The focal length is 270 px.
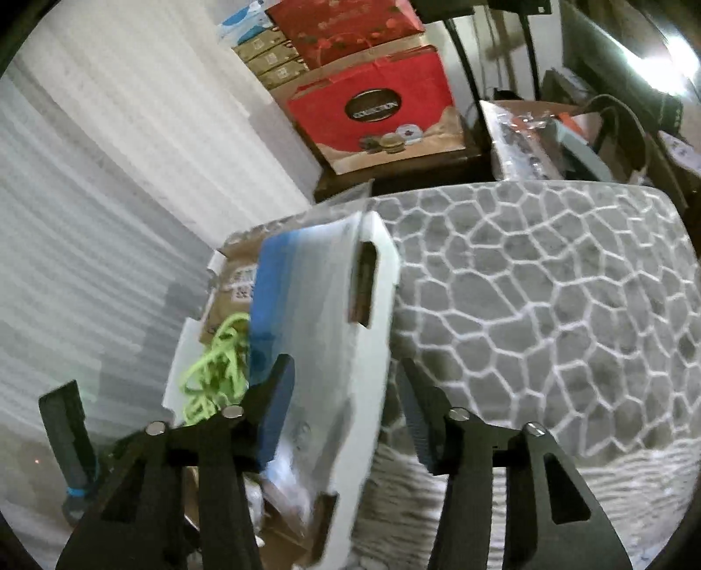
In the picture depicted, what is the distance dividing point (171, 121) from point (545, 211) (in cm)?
53.0

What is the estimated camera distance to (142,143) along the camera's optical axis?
0.28 metres

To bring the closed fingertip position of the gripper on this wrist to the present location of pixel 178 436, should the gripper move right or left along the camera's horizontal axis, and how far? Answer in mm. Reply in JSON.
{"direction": "left", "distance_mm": 54}

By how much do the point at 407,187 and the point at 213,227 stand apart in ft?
1.46

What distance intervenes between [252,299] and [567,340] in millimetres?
228

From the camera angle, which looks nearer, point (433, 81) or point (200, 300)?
point (433, 81)

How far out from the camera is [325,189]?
66.0cm

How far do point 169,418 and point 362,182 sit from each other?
71.6 centimetres

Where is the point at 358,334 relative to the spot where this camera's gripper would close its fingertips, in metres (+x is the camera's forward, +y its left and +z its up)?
(0.017, -0.006, 0.012)

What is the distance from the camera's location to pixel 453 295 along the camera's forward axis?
0.637 ft

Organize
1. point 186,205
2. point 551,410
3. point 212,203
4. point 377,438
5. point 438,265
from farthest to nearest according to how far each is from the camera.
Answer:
1. point 212,203
2. point 186,205
3. point 438,265
4. point 377,438
5. point 551,410

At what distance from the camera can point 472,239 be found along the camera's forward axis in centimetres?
20.6

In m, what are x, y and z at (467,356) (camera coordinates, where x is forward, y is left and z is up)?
(0.169, -0.085, -0.046)

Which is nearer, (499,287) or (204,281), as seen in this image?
(499,287)

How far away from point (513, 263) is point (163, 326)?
0.59 metres

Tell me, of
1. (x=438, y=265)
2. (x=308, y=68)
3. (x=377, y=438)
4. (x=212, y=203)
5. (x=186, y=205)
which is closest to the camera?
(x=377, y=438)

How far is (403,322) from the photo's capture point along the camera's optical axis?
0.666ft

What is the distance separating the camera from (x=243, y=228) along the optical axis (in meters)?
0.48

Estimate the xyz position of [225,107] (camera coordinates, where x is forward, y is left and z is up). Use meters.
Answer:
(0.398, 0.232, 0.356)

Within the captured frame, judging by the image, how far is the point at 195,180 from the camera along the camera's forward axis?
0.38 m

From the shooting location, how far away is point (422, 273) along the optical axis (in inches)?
8.44

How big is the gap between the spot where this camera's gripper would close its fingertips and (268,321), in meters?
0.07

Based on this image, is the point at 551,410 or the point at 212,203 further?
the point at 212,203

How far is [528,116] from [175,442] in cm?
76.4

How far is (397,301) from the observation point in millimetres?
214

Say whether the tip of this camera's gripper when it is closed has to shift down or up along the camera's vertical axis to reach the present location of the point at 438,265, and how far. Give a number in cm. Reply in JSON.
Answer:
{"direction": "up", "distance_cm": 5.7}

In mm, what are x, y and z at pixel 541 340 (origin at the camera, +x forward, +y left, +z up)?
(147, -136, -34)
